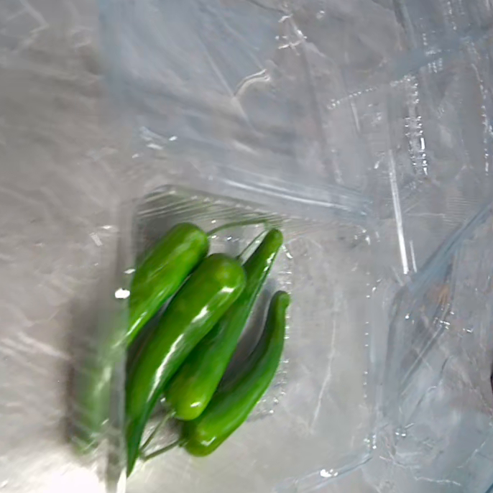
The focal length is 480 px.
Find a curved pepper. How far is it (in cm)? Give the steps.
Location: (213, 286)
Endpoints: (125, 426), (228, 257)
Size in the image = sqrt((228 - 125)^2 + (426 - 257)^2) = 198 px
Actual size: about 8.3 cm
Depth = focal length * actual size / size in the image = 480 * 8.3 / 198 = 20.1 cm
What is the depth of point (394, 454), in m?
0.403
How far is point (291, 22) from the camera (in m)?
0.301
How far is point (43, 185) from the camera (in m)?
0.193
